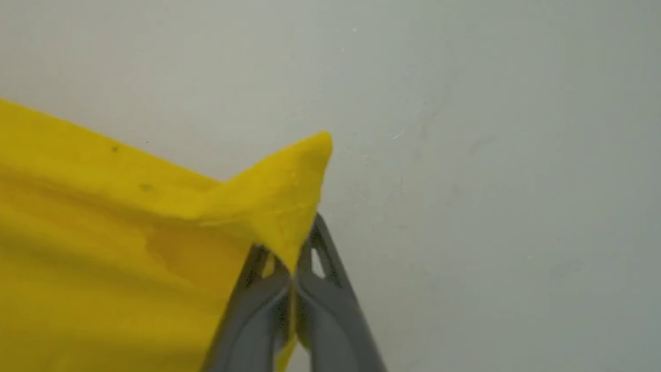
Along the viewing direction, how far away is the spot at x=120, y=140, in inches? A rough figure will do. 8 inches.
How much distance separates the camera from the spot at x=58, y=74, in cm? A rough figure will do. 19 centimeters.
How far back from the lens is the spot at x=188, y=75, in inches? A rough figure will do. 8 inches.
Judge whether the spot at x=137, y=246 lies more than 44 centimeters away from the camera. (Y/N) N.
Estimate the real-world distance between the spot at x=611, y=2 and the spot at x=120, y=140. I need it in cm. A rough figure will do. 26 centimeters.
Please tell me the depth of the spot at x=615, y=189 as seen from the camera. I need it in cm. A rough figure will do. 25 centimeters.
